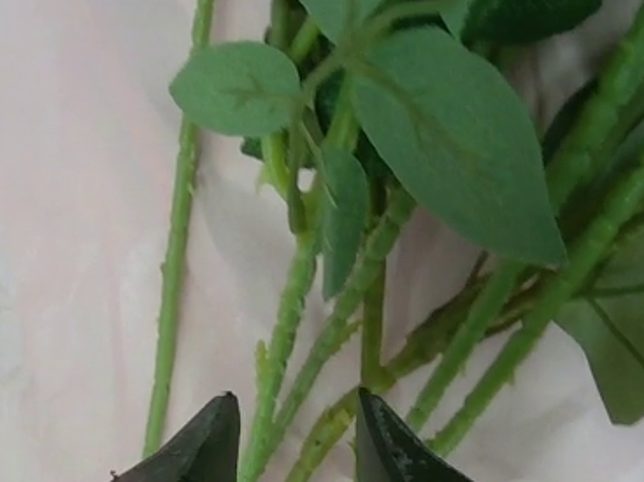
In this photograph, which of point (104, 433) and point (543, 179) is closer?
point (543, 179)

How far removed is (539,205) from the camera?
0.334ft

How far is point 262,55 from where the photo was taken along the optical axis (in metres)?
0.13

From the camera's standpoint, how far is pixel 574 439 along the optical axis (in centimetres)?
16.3

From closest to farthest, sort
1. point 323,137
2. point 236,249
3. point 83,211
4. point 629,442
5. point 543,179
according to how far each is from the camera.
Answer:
point 543,179
point 323,137
point 629,442
point 236,249
point 83,211

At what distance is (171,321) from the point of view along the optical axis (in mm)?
208

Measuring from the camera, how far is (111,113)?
0.20 meters

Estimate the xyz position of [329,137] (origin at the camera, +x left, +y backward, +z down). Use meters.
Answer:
(-0.001, -0.130, -0.019)

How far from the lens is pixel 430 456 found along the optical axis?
0.10 meters

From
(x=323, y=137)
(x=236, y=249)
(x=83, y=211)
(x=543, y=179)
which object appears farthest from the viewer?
(x=83, y=211)

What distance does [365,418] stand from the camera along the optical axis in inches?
4.95

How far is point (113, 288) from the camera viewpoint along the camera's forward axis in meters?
0.22

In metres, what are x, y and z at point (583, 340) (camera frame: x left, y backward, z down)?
(-0.052, -0.136, 0.020)

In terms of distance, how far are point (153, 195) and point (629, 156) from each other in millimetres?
128

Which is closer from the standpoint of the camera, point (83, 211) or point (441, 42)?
point (441, 42)

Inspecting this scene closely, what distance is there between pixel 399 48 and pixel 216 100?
4.5 centimetres

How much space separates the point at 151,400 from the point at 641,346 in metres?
0.15

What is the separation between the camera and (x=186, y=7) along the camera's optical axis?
7.37 inches

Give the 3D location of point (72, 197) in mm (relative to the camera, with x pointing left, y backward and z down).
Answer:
(78, -216, -14)

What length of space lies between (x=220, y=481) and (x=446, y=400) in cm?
7.9

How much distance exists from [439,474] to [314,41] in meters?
0.08

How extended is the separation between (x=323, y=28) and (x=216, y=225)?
9.0cm

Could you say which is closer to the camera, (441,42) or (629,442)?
(441,42)
